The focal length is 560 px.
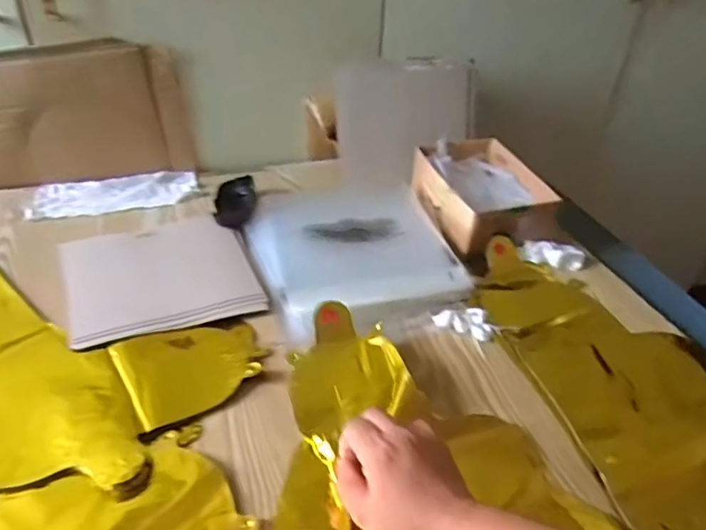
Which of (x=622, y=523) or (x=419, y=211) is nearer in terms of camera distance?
(x=622, y=523)

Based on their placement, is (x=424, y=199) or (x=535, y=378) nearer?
(x=535, y=378)

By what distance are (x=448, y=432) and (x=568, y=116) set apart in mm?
1020

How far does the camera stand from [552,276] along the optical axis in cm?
68.0

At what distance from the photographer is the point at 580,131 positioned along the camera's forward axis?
1.301 meters

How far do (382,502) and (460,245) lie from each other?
39.0cm

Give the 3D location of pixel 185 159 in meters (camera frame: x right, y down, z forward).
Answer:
(-0.253, -0.160, 0.853)

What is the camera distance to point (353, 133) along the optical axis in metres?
0.825

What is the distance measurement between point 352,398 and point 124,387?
208mm

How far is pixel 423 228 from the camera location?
2.341ft

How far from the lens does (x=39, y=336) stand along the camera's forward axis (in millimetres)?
563

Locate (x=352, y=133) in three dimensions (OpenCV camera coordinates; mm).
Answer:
(-1, -193, 825)

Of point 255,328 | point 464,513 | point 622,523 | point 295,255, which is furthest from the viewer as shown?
point 295,255

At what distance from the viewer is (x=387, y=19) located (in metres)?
0.860

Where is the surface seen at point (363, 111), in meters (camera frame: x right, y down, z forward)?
(0.015, -0.221, 0.813)

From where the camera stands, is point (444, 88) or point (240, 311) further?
point (444, 88)

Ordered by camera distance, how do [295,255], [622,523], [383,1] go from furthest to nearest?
[383,1] > [295,255] > [622,523]

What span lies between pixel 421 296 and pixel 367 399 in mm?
149

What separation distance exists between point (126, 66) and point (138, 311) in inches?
13.37

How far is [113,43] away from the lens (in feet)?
2.364

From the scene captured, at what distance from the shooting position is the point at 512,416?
1.686ft

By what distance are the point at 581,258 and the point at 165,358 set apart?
0.502 meters

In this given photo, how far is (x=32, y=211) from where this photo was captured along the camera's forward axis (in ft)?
2.436
